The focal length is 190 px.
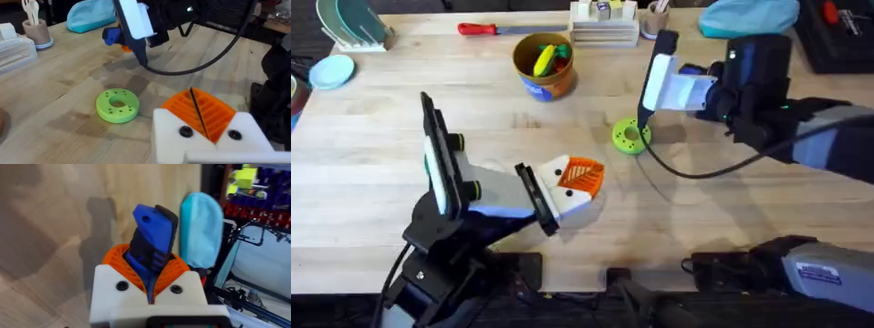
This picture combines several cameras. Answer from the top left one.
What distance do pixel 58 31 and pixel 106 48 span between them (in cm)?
19.6

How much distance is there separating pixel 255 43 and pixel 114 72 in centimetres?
66.0

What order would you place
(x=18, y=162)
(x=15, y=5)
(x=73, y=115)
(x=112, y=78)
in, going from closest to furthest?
(x=18, y=162)
(x=73, y=115)
(x=112, y=78)
(x=15, y=5)

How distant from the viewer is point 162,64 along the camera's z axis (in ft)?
1.855

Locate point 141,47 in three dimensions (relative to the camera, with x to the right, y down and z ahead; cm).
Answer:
(-0.6, -5.5, 29.8)

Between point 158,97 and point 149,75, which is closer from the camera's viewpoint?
point 158,97

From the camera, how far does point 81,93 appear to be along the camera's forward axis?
0.416m

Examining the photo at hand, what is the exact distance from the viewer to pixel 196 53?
0.655 m

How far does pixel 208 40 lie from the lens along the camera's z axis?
77.1 cm

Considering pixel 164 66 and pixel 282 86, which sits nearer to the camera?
pixel 282 86

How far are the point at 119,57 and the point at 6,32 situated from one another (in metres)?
0.288

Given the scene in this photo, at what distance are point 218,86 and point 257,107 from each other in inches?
4.21

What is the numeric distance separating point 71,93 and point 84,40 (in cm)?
27.4

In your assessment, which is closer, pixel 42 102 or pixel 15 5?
pixel 42 102

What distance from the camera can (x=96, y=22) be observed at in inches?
27.57

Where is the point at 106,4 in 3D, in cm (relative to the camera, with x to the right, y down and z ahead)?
(-15.2, -30.1, 73.4)

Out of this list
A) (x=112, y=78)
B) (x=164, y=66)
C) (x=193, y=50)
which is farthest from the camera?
(x=193, y=50)

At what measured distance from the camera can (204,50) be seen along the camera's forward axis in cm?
68.8

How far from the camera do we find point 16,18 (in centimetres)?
215.5

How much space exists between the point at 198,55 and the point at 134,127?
15.64 inches

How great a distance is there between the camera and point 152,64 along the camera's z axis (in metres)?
0.560

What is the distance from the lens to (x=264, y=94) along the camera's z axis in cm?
41.9

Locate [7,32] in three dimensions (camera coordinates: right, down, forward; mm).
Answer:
(-338, -121, 456)
